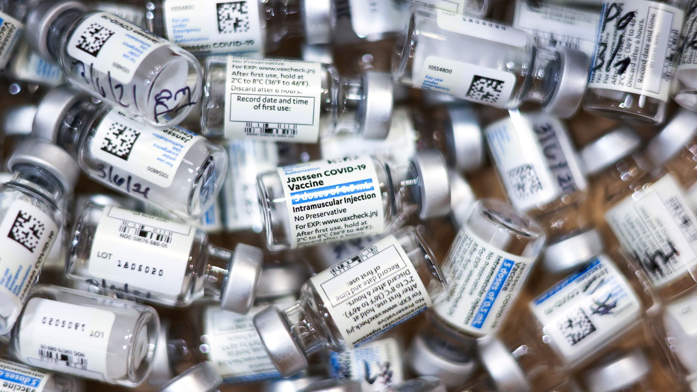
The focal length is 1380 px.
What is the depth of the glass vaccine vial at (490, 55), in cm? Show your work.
Opposite edges: (397, 47), (584, 92)
Physical span ≈ 3.5 cm
Span in the image = √((584 - 397)² + (92 - 47)²) = 192 px
Distance from the camera = focal length × physical span / span in the image = 1380 × 3.5 / 192 = 25.2 cm
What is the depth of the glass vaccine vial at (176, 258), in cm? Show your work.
Opposite edges: (72, 238), (257, 284)
Physical span ≈ 3.3 cm
Span in the image = √((257 - 72)² + (284 - 238)²) = 191 px
Distance from the camera = focal length × physical span / span in the image = 1380 × 3.3 / 191 = 23.8 cm
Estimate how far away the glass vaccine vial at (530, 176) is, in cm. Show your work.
Opposite edges: (513, 110), (565, 238)
Physical span ≈ 2.6 cm
Span in the image = √((565 - 513)² + (238 - 110)²) = 138 px
Distance from the camera = focal length × physical span / span in the image = 1380 × 2.6 / 138 = 26.0 cm
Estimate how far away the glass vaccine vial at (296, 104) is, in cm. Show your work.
Opposite edges: (202, 94), (392, 105)
Physical span ≈ 3.4 cm
Span in the image = √((392 - 202)² + (105 - 94)²) = 190 px
Distance from the camera = focal length × physical span / span in the image = 1380 × 3.4 / 190 = 24.7 cm
